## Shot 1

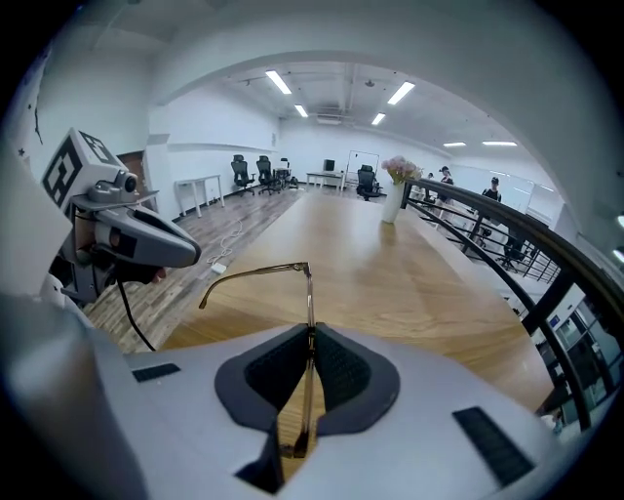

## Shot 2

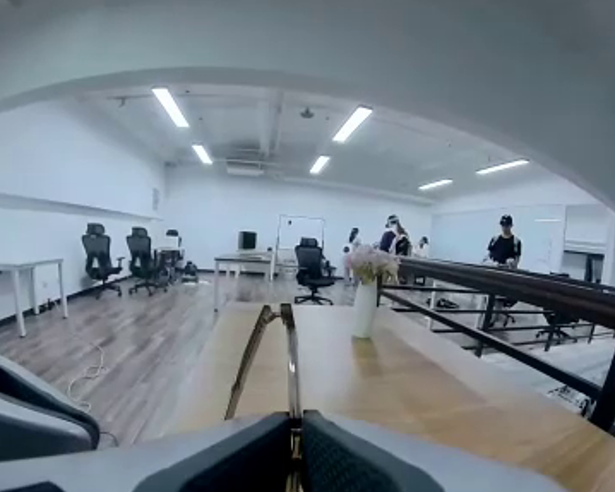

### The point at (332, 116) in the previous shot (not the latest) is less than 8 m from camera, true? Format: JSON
{"value": true}

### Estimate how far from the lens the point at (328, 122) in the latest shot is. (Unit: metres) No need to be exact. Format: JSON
{"value_m": 4.4}

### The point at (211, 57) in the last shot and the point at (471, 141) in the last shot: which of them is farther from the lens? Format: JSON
{"value": "point at (471, 141) in the last shot"}

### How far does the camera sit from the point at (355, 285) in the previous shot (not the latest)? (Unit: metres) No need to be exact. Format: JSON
{"value_m": 0.3}

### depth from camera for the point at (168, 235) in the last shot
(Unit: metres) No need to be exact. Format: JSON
{"value_m": 5.2}

